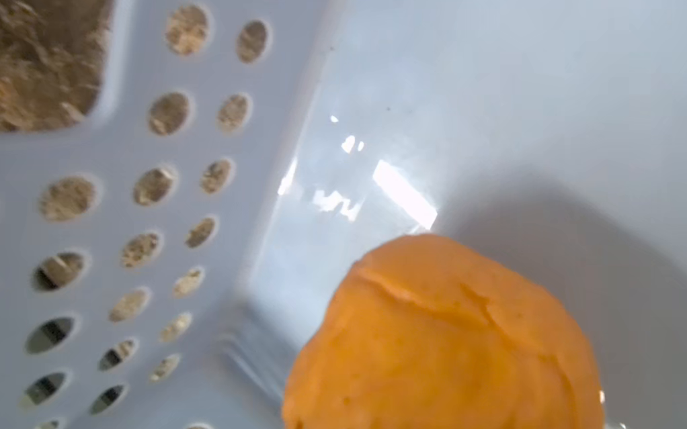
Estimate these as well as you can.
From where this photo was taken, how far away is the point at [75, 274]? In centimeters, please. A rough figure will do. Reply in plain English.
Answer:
That's 10 centimeters.
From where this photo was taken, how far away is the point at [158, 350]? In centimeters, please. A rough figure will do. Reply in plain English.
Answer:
That's 13 centimeters.
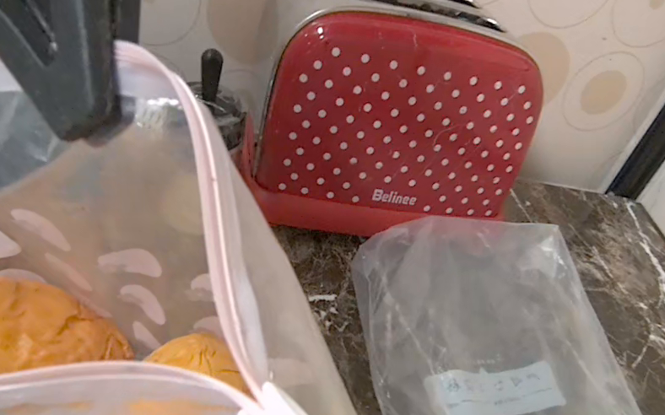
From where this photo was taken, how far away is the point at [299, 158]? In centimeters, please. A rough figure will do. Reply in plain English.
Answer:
That's 49 centimeters.
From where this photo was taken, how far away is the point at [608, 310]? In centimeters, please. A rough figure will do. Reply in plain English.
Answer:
That's 58 centimeters.
